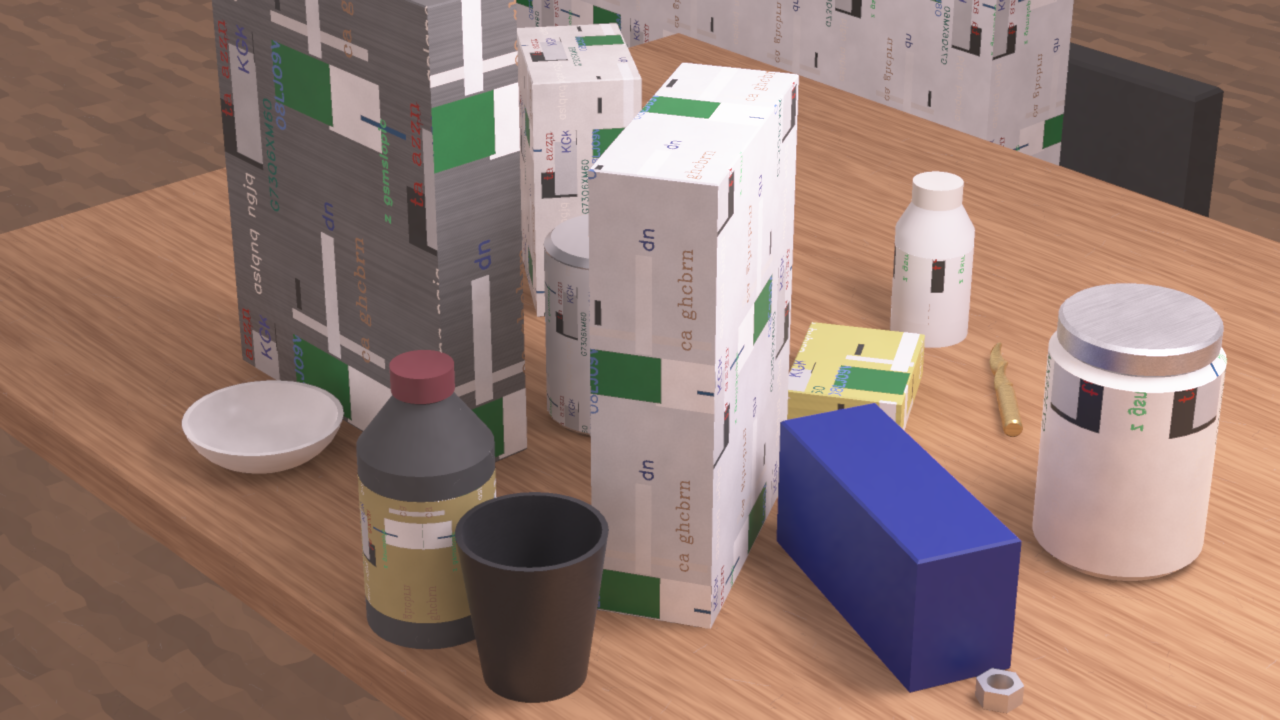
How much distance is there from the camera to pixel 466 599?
3.605ft

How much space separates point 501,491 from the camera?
124.0 cm

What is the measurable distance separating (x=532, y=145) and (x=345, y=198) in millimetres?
182

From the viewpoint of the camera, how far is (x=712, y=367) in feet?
3.463

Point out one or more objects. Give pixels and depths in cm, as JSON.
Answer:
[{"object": "jar", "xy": [1129, 431], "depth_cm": 111.6}, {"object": "bowl", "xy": [263, 425], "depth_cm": 129.5}]

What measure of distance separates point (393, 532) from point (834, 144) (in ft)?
2.332

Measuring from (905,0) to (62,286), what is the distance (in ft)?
3.348

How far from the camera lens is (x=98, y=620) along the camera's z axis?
2.321m

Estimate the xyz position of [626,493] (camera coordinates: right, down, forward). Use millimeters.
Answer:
(-6, 64, 1100)

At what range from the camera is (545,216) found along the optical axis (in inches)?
55.23

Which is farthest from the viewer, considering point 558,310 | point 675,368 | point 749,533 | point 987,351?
point 987,351

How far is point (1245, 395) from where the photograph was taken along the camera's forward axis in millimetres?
1340

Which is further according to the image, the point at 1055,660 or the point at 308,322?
the point at 308,322

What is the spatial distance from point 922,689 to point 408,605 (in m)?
0.245

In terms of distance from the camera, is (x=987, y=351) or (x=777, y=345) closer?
(x=777, y=345)

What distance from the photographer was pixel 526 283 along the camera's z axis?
1478 mm

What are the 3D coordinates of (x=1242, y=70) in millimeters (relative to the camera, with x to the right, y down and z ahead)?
(991, -476, 3793)

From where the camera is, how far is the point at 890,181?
1.632 m
